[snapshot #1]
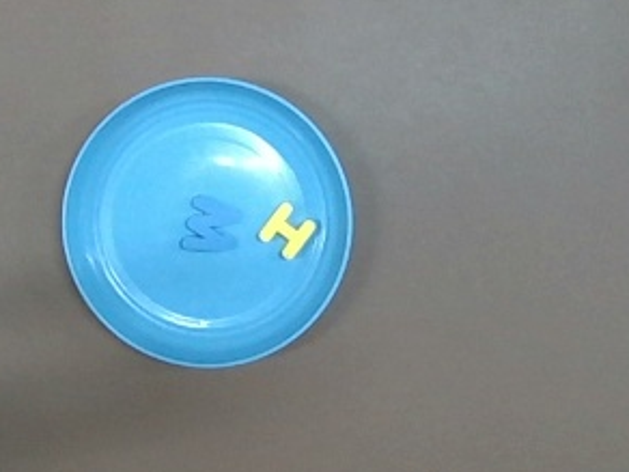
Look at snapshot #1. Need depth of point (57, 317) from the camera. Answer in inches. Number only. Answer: 23.1
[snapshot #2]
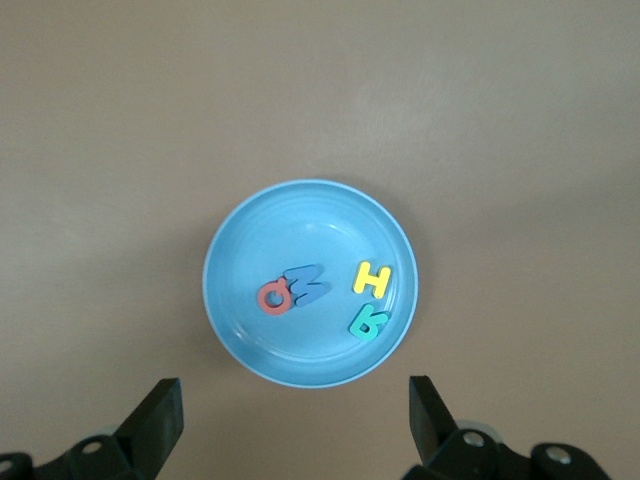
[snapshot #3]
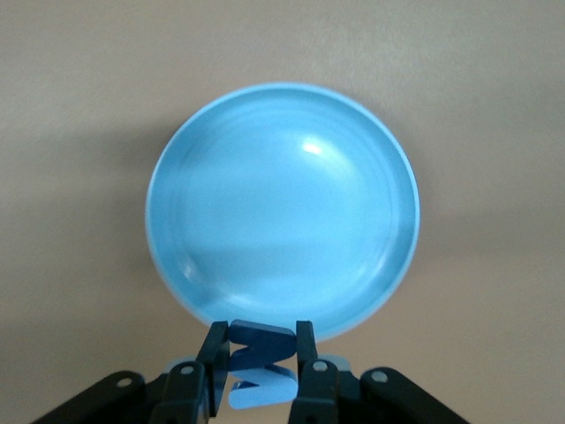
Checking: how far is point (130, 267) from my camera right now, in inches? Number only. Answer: 11.2
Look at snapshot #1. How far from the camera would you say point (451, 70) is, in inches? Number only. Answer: 23.0
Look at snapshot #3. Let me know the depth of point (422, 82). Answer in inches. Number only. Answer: 9.6
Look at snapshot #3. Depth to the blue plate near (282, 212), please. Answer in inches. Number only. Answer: 10.4
